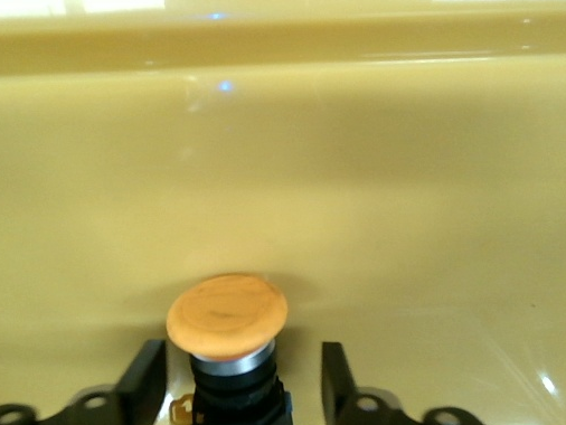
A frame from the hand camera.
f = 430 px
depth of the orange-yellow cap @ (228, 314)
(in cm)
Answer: 14.0 cm
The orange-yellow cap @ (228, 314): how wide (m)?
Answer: 0.039 m
